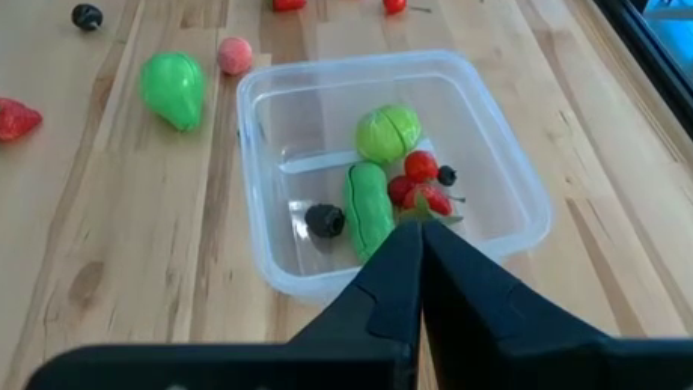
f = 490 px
in the photo, does the green ball at (387, 131) have to go down or up to get to the dark berry at (324, 216)? Answer: down
Is the 20mm opening of the gripper too small for the green ball at (387, 131)? Answer: yes
